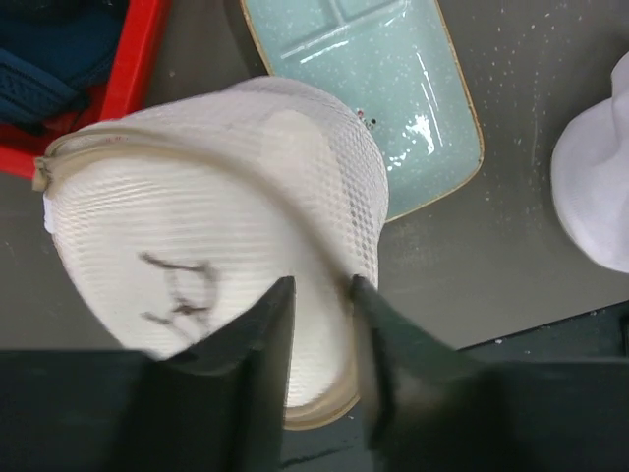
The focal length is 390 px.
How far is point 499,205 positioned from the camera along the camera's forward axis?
0.34 metres

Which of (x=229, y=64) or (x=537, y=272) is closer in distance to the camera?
(x=229, y=64)

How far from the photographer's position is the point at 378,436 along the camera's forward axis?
7.5cm

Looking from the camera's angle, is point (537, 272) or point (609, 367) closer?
point (609, 367)

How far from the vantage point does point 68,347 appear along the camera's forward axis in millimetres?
308

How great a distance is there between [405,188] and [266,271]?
19.2cm

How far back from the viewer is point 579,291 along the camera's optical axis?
1.217 feet

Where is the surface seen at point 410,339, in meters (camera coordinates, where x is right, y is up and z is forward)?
(0.020, -0.023, 0.085)

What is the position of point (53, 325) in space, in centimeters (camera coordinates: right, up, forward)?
(-21.3, -7.1, 30.4)

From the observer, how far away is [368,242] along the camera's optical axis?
0.17 metres

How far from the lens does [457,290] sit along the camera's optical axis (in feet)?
1.15

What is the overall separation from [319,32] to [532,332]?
33.2 cm

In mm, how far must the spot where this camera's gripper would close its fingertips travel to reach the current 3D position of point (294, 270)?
12

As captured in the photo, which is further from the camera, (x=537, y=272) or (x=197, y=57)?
(x=537, y=272)

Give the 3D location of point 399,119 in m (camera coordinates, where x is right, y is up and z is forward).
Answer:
(0.064, 0.094, 0.309)

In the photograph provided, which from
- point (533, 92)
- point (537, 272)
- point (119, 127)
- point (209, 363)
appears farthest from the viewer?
point (537, 272)

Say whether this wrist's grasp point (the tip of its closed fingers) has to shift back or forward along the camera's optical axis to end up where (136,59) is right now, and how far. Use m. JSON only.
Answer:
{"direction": "forward", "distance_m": 0.063}

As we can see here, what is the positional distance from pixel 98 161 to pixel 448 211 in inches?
10.92

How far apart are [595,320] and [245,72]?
1.313 feet

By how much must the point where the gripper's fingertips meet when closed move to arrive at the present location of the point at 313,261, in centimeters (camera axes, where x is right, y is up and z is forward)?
(-0.4, 1.0, 0.2)

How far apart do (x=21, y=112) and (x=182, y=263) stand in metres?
0.14

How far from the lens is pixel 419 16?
0.942 feet

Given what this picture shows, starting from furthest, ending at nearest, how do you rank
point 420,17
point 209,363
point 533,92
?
1. point 533,92
2. point 420,17
3. point 209,363

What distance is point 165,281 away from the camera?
0.528ft

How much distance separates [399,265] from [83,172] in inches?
10.12

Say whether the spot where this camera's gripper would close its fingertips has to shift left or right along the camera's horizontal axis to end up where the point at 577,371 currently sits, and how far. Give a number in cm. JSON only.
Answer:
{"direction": "right", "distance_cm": 2.1}

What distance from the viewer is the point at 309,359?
0.17 meters
